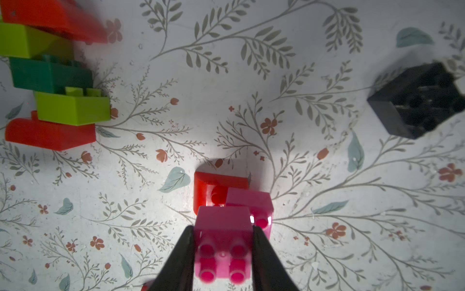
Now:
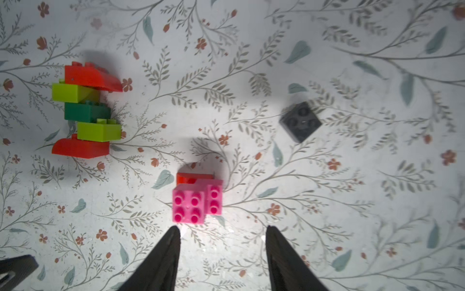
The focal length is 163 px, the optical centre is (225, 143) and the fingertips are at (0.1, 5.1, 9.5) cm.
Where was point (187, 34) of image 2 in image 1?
out of view
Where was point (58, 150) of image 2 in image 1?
[13, 136]
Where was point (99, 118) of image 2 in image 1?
[69, 87]
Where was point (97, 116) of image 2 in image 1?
[67, 83]
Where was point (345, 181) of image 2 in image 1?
[462, 199]
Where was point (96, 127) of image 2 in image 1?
[64, 101]
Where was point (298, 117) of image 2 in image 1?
[422, 91]
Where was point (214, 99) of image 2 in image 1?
[259, 57]
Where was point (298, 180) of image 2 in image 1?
[383, 193]
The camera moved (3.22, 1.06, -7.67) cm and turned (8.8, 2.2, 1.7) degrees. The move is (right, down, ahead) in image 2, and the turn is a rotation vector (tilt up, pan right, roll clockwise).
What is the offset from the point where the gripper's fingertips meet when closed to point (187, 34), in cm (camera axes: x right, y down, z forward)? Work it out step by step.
Same point in image 1: out of view, so can't triangulate
Depth by eye ~ 20.4 cm
Right of the camera ~ -4.8 cm
Down from the camera ~ -12.6 cm
Offset = (right, down, depth) - fingertips = (-4.8, -12.6, 20.4) - (0.1, 5.1, 9.5) = (-4.9, -17.7, 10.9) cm
Between the fingers? no
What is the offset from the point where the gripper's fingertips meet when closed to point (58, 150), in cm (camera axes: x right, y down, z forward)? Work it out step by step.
Same point in image 1: (13, 136)
Lens distortion: small
Corrected for the turn = (13, 136) rotated by (-8.8, -2.2, -1.7) degrees = (-6, 168)
Parallax in x = -6 - 58 = -64 px
Pixels from centre = -6 - 225 = -231 px
Depth = (focal length * move right - pixels from centre * move ahead) / parallax = (163 * 3.22 - (-231) * (-7.67)) / (-64) = (524.86 - 1771.77) / (-64) = -1246.91 / (-64) = 19.5 cm
Right of the camera = (x - centre x) * depth / focal length = (58 - 225) * 19.5 / 163 = -20.0 cm
Down from the camera = (y - centre y) * depth / focal length = (150 - 143) * 19.5 / 163 = 0.8 cm
Offset = (right, down, depth) - fingertips = (-20.0, 0.8, 19.5) - (0.1, 5.1, 9.5) = (-20.1, -4.3, 10.0) cm
Between the fingers? no
